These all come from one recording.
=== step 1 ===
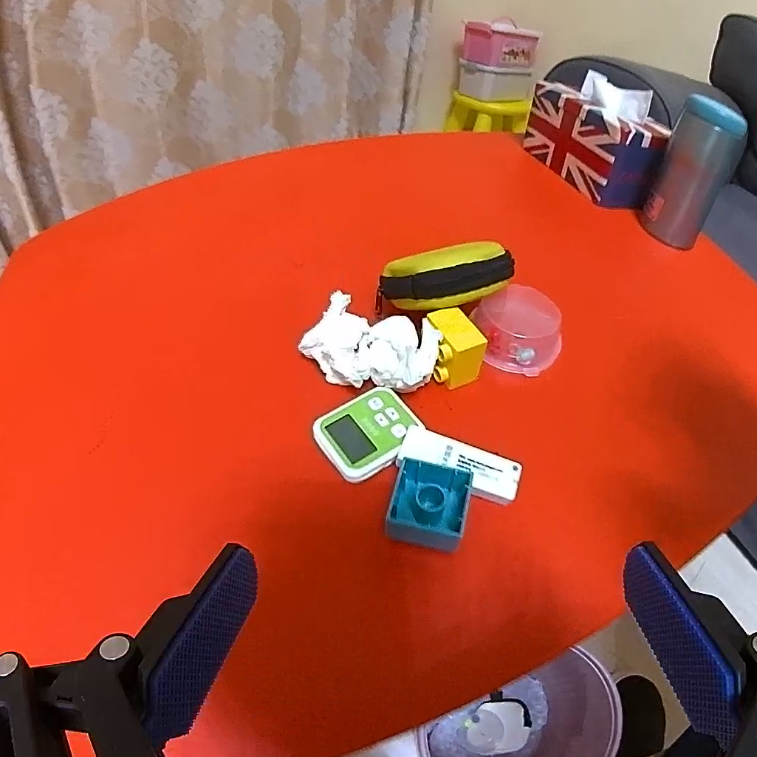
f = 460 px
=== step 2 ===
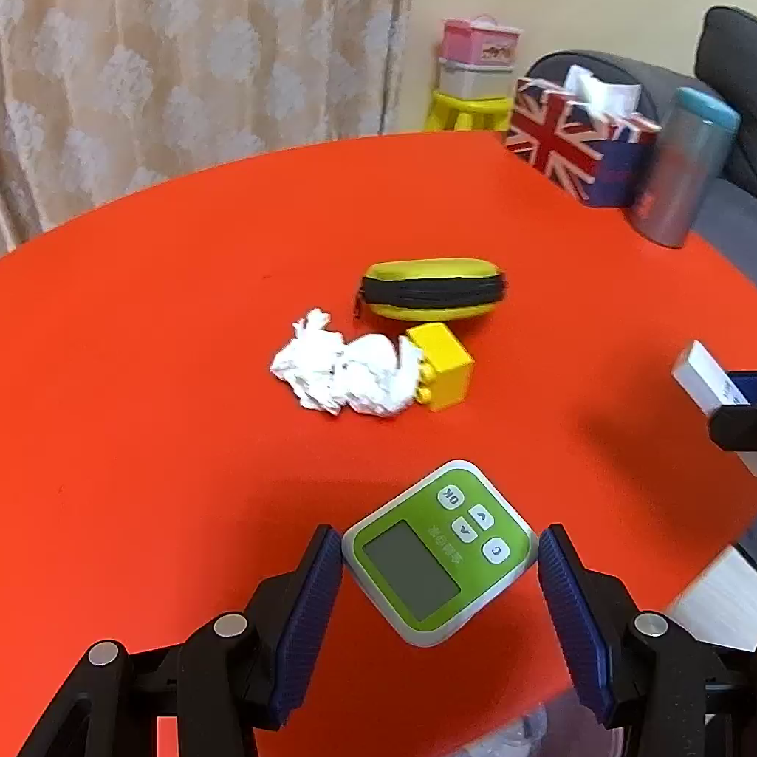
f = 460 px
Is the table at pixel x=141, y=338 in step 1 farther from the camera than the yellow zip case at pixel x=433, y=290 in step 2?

yes

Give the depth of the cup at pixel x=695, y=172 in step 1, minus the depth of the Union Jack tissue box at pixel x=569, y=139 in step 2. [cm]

-5.2 centimeters

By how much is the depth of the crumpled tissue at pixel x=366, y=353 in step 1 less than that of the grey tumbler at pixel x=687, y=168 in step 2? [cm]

8.9 centimeters

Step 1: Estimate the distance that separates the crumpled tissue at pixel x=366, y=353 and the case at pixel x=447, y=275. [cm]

approx. 5.9 centimeters

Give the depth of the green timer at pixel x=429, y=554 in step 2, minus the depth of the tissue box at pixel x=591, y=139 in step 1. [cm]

-26.3 centimeters

